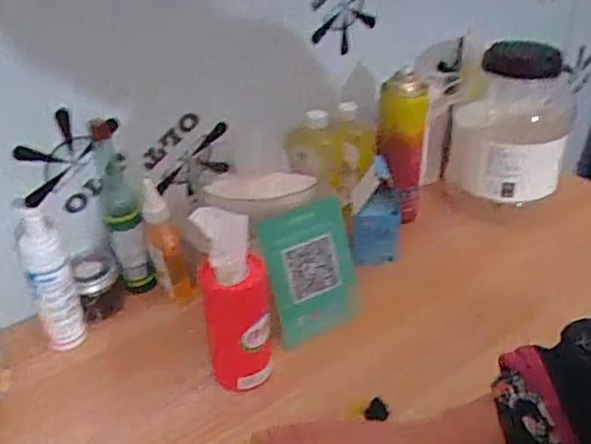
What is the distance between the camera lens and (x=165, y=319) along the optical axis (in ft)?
2.561

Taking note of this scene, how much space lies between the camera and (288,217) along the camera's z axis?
2.382 ft

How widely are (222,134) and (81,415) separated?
0.396 m

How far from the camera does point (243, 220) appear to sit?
0.621 metres

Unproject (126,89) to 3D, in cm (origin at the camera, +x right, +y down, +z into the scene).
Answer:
(-27.9, -21.9, 100.6)

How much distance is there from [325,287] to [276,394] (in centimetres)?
14.6

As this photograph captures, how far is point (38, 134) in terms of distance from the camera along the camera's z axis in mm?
694

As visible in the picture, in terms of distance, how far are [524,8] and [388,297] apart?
729mm

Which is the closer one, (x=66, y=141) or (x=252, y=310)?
(x=252, y=310)

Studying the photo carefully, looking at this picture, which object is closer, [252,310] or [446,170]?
[252,310]

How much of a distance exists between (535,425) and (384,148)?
578 millimetres

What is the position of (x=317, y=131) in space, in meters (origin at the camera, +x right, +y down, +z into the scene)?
(0.031, -0.127, 0.859)

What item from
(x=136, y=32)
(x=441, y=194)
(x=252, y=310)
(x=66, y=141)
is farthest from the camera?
(x=441, y=194)

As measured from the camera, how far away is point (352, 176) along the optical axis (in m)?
0.940

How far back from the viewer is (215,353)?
652mm

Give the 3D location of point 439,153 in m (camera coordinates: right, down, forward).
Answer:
(0.233, -0.110, 0.997)

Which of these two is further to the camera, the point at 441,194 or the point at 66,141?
the point at 441,194

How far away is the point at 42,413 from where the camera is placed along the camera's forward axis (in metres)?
0.653

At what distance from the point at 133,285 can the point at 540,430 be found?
1.780ft

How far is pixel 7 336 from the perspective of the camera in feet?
2.378

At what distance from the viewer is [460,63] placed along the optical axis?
1.115 m

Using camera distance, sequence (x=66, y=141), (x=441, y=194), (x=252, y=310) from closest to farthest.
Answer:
1. (x=252, y=310)
2. (x=66, y=141)
3. (x=441, y=194)

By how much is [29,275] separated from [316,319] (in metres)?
0.327
